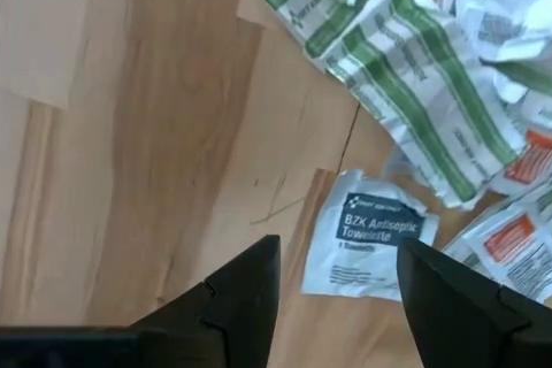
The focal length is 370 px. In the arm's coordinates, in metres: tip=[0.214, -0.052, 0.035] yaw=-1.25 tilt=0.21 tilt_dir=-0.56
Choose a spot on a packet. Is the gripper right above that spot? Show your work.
Packet: pixel (372, 215)
Spot straight below the gripper: (318, 223)
Offset right in the picture: about 0.021 m
Offset up in the picture: about 0.003 m
Picture right, in the arm's axes = (cos(yaw), sin(yaw)) = (cos(-1.25), sin(-1.25)) = (0.315, -0.949)
Picture up, in the arm's axes = (-sin(yaw), cos(yaw)) = (0.949, 0.315)
Move = offset right * picture right + offset up * picture up = 0.021 * (0.315, -0.949) + 0.003 * (0.949, 0.315) = (0.009, -0.019) m
Goal = tip + move = (0.214, -0.052) + (0.009, -0.019) = (0.223, -0.071) m
Length of the move = sqrt(0.009^2 + (-0.019)^2) = 0.021 m
Lined up (within 0.02 m)? 0.021 >= 0.02, so no
